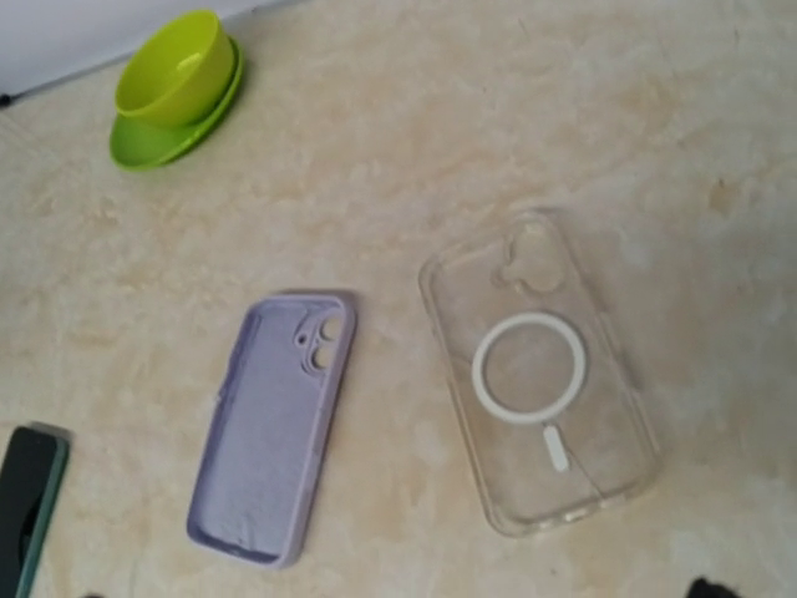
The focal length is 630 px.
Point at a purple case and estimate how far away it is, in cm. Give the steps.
Location: (267, 439)
Edges: (239, 555), (302, 292)
Size in pixels = √((302 - 239)² + (555 - 292)²) = 270 px
True size ≈ 15.1 cm
Distance from the camera = focal length × true size / size in pixels = 630 × 15.1 / 270 = 35.2 cm
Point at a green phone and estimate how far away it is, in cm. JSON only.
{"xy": [34, 464], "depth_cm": 41.5}
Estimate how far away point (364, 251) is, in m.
0.37
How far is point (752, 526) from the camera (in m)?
0.23
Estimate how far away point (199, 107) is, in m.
0.48
